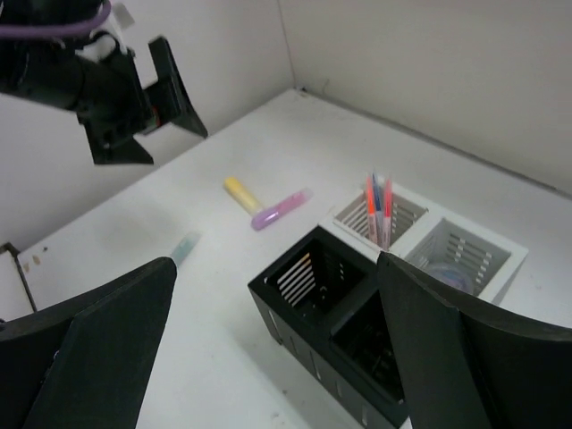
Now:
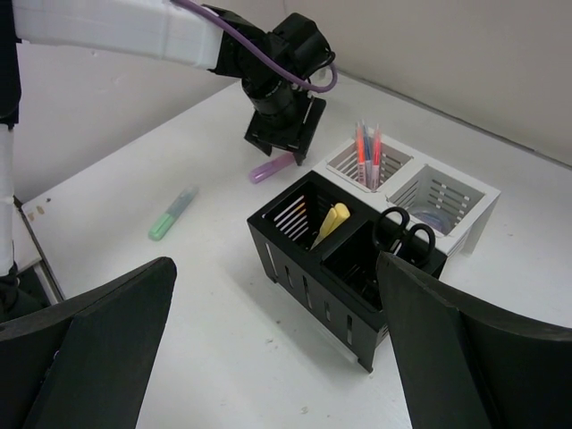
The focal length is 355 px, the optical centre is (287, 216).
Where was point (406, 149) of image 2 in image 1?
[419, 200]
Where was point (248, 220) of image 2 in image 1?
[250, 285]
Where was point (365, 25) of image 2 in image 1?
[369, 61]
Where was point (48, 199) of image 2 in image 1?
[45, 248]
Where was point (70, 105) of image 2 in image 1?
[68, 151]
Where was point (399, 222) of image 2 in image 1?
hidden
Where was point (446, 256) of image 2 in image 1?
hidden
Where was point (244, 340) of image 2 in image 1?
[247, 414]
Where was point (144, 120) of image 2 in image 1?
hidden
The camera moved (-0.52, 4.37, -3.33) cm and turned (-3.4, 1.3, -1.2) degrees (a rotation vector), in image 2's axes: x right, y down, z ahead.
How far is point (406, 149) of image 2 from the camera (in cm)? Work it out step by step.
Match in image 1: (419, 200)
Lens distortion: small
Corrected for the turn = (419, 200) rotated by (3.4, -1.3, 1.2) degrees = (411, 182)
Shift in y = 182 − 149 = 33 px
Pixels from centre = 182 − 216 = -34 px
Depth = (focal length × move down − pixels from centre × move ahead) ÷ shift = (355 × 4.37 − (-34) × (-3.33)) ÷ 33 = (1551.35 − 113.22) ÷ 33 = 1438.13 ÷ 33 = 43.6 cm
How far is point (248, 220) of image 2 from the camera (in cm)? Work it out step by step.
Match in image 1: (250, 285)
Lens distortion: small
Corrected for the turn = (250, 285) rotated by (3.4, -1.3, 1.2) degrees = (241, 263)
Shift in y = 263 − 220 = 43 px
Pixels from centre = 263 − 216 = 47 px
Depth = (focal length × move down − pixels from centre × move ahead) ÷ shift = (355 × 4.37 − 47 × (-3.33)) ÷ 43 = (1551.35 − (-156.51)) ÷ 43 = 1707.86 ÷ 43 = 39.7 cm
